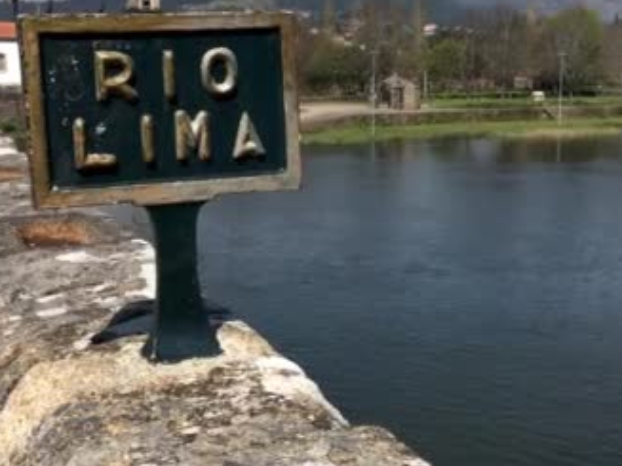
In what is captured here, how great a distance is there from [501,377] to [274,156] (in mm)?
15520

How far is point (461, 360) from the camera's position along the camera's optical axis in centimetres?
1947

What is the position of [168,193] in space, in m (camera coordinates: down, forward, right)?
(-0.14, 3.74, -0.50)

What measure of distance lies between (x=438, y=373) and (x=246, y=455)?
53.2ft

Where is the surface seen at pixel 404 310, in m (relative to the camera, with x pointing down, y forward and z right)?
(1.65, 22.59, 1.97)

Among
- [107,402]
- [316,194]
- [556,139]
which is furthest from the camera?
[556,139]

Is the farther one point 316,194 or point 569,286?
point 316,194

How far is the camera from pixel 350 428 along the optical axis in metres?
3.12

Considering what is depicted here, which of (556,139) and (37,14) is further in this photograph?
(556,139)

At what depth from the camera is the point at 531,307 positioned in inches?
908

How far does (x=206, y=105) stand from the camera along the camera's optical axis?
3750 mm

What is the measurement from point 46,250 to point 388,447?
2.85 metres

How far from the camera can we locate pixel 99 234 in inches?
221

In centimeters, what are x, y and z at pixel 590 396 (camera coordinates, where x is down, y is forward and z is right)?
(273, 1776, 467)

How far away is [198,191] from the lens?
148 inches

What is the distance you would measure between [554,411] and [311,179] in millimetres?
33947

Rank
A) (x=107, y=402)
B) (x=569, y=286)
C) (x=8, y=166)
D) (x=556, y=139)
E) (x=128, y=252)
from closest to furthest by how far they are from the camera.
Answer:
1. (x=107, y=402)
2. (x=128, y=252)
3. (x=8, y=166)
4. (x=569, y=286)
5. (x=556, y=139)

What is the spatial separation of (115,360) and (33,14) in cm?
122

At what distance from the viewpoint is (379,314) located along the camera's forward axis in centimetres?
2227

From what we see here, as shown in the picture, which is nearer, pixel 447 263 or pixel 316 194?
pixel 447 263

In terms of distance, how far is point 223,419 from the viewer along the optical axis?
10.3 feet

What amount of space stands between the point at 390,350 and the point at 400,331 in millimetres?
1187

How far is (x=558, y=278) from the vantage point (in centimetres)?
2583
